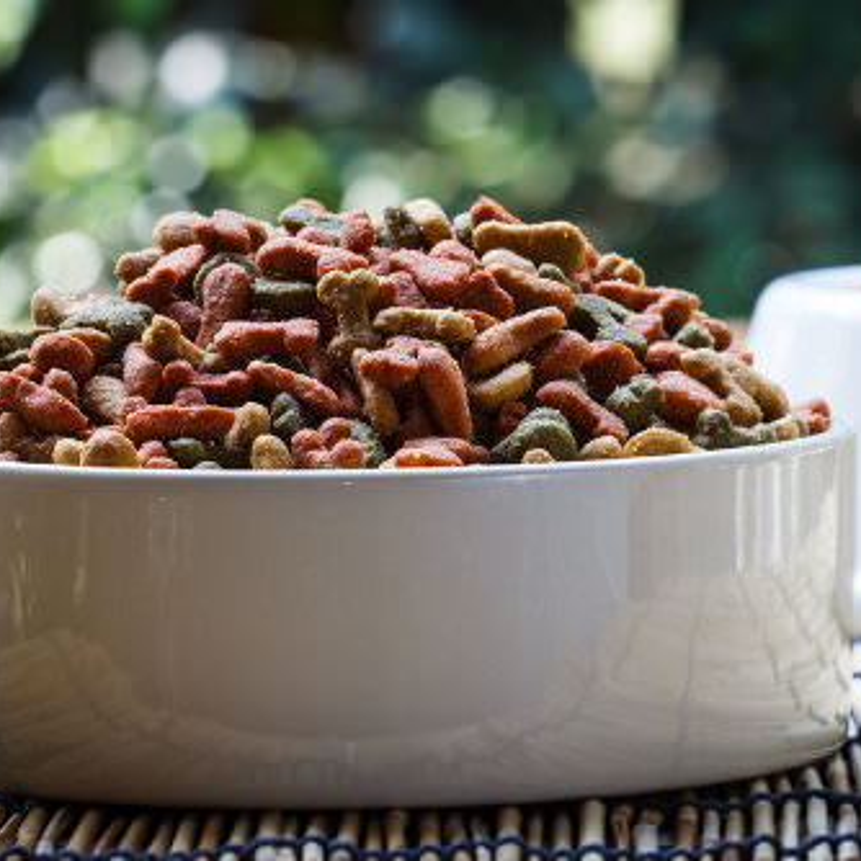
Tip to tip, the bone-shaped kibble @ 426,323 measures about 0.016 m.
Tip to tip, the green kibble piece @ 112,318 measures about 0.014 m.
The bone-shaped kibble @ 426,323 lies at a distance from the white ceramic bowl @ 351,630 of about 0.059 m.
The width across the green kibble piece @ 112,318 works out to 0.008 m.
